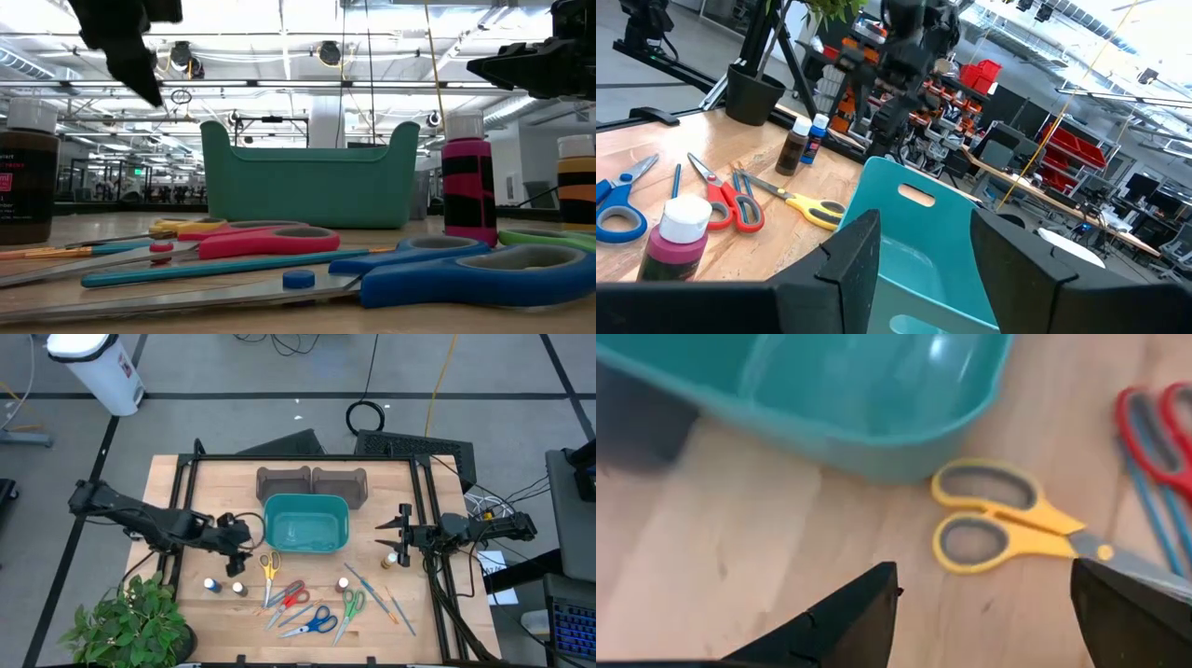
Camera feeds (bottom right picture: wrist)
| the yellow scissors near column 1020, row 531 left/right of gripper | Right |
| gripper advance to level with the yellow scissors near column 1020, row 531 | 12.8 cm |
